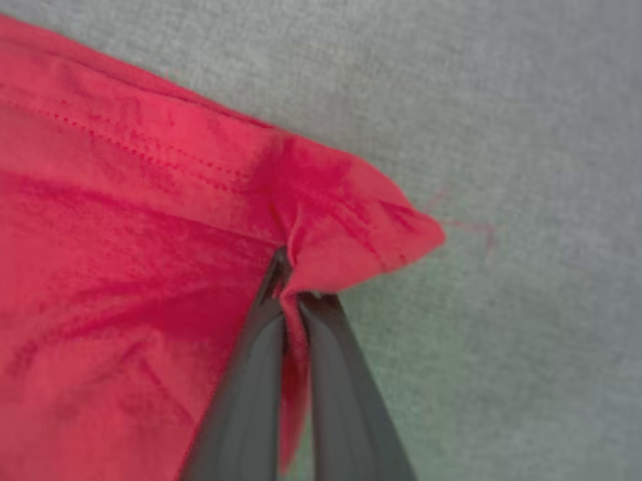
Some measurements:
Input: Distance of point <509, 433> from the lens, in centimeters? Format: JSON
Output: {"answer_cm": 11.9}
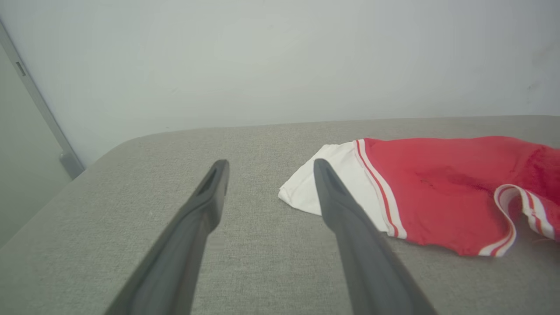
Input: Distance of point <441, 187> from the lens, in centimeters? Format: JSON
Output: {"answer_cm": 25.2}
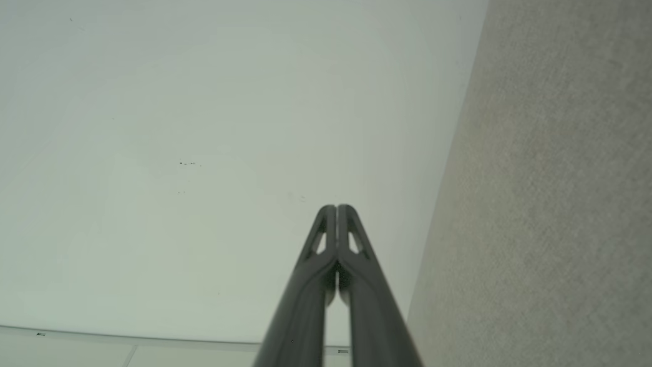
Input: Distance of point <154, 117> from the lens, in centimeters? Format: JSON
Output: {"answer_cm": 62.0}
